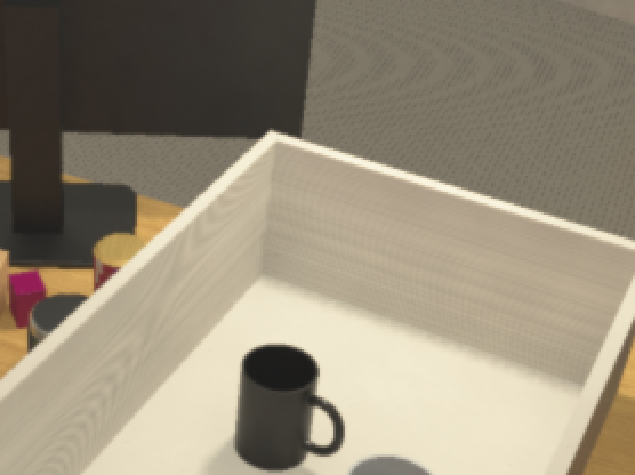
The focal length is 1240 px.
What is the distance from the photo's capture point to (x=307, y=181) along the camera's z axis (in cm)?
127.9

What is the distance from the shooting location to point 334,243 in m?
1.302

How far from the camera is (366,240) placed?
1.284 meters

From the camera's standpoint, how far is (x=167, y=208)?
4.782 feet

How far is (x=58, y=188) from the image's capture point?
133.8 cm

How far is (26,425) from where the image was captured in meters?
0.950

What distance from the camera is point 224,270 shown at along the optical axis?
1249 millimetres

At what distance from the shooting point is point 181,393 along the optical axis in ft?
3.873

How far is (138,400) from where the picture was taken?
3.753 feet
